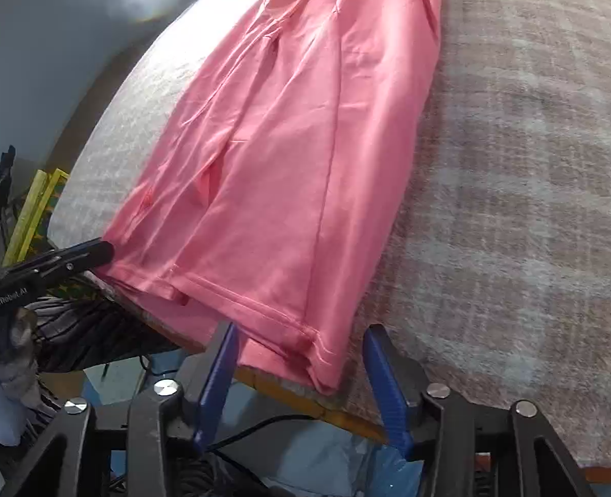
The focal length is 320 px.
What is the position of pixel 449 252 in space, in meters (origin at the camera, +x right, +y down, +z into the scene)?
(0.072, 0.002, 0.146)

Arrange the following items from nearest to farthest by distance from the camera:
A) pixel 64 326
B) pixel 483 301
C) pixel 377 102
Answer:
1. pixel 483 301
2. pixel 377 102
3. pixel 64 326

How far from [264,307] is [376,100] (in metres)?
0.142

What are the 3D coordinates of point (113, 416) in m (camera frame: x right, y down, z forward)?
(-0.053, 0.048, 0.068)

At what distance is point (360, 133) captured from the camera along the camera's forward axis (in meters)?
0.180

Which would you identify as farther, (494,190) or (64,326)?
(64,326)

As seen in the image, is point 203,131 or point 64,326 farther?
point 64,326

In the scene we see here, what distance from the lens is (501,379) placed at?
11.3 cm

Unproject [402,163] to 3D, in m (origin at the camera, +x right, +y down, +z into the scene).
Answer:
(0.055, -0.047, 0.167)

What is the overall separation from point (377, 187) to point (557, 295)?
0.356ft

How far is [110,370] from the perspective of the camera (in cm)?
75.3

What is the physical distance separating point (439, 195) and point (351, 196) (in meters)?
0.048

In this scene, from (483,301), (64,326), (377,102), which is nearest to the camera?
(483,301)

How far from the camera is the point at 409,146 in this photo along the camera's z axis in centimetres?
16.9

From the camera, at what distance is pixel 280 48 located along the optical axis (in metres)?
0.249

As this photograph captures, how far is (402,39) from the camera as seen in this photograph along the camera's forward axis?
18.4cm

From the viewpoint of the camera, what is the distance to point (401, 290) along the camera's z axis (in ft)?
0.497

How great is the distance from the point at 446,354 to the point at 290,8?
0.348 m

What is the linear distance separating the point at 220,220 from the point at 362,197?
3.60 inches

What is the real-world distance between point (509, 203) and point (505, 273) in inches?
1.48

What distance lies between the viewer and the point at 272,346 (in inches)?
6.33

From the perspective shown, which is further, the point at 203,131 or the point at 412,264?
the point at 203,131

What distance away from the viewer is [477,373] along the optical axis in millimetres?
120
